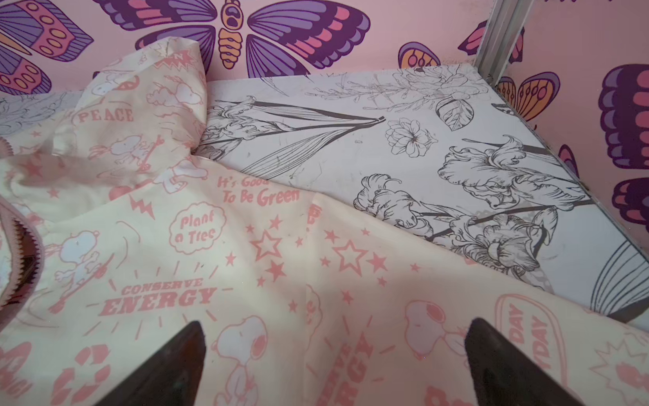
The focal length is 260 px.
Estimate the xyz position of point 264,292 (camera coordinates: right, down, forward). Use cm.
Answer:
(-4.2, 5.9, 19.5)

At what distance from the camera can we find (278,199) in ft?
0.771

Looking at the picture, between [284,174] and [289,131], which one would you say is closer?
[284,174]

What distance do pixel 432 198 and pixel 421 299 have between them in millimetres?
93

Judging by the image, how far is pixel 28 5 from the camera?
348 millimetres

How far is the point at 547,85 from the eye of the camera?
0.328 meters

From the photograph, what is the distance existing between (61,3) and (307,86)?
335 millimetres

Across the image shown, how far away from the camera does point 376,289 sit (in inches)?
7.49

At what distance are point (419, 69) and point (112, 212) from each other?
0.408 metres

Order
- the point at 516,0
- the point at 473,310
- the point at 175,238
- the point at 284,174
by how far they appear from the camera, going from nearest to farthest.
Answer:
1. the point at 473,310
2. the point at 175,238
3. the point at 284,174
4. the point at 516,0

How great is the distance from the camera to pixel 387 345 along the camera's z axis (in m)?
0.169

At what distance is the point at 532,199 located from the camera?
0.232 meters

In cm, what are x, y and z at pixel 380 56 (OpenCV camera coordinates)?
(9.1, -22.0, 40.9)

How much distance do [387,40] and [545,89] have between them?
0.743ft

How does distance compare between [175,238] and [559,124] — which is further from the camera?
[559,124]

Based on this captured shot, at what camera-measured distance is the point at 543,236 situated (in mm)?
209

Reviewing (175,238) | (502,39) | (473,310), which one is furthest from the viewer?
(502,39)

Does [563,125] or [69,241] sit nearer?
[69,241]

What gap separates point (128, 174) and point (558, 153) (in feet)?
1.576

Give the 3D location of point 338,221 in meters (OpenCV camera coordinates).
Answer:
(0.012, 0.014, 0.221)

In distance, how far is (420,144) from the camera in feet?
0.942

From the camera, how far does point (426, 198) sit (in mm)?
241

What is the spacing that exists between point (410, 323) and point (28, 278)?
28.0 centimetres
